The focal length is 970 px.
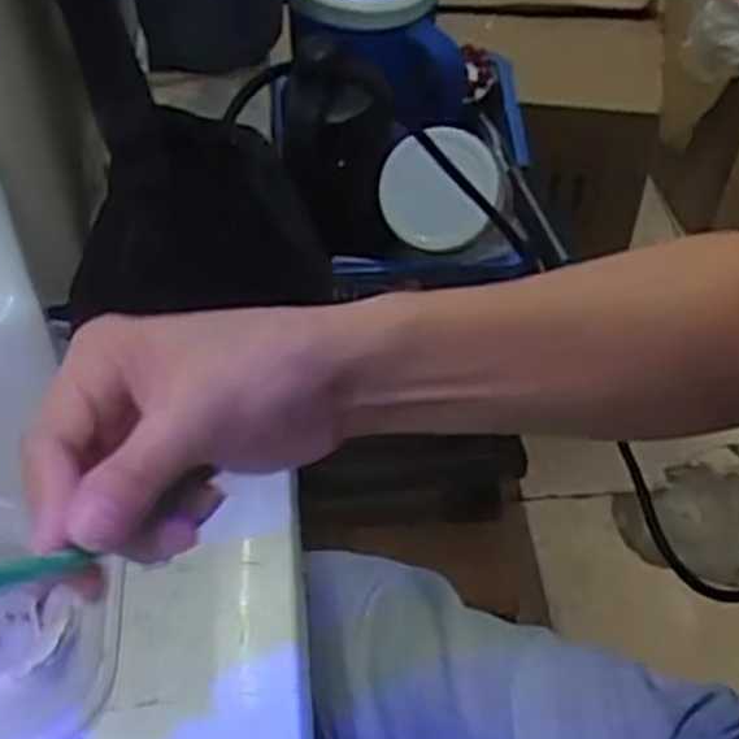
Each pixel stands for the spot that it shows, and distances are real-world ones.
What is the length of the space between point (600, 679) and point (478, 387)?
0.29 meters

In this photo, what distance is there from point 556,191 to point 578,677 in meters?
0.75

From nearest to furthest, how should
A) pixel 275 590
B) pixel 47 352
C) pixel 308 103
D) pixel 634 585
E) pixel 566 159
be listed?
pixel 47 352, pixel 275 590, pixel 308 103, pixel 566 159, pixel 634 585

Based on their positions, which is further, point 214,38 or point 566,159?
point 566,159

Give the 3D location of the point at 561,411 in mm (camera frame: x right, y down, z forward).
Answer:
(73, 17, 371)

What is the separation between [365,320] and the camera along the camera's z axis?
13.19 inches

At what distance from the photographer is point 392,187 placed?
2.476 feet

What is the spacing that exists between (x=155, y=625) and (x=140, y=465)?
0.658 ft

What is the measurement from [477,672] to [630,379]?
271 millimetres

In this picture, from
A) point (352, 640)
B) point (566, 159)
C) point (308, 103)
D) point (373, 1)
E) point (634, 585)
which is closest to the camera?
point (352, 640)

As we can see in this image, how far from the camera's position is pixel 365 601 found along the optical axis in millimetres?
670

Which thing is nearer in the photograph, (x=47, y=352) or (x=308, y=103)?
(x=47, y=352)

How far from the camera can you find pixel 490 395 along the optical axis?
0.36m

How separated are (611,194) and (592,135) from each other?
0.13 metres

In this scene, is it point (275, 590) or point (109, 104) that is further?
point (275, 590)

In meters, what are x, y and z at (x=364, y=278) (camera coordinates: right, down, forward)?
(-0.005, -0.075, 0.842)

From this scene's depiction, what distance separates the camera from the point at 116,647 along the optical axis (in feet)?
1.42

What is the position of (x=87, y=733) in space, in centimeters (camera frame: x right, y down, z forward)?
(-12.8, 16.5, 41.8)

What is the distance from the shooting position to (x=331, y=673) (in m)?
0.62

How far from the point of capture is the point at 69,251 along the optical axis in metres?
0.55

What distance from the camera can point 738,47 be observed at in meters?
1.59

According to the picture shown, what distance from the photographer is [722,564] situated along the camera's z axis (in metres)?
1.39

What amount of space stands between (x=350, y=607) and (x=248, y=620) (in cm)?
21.2
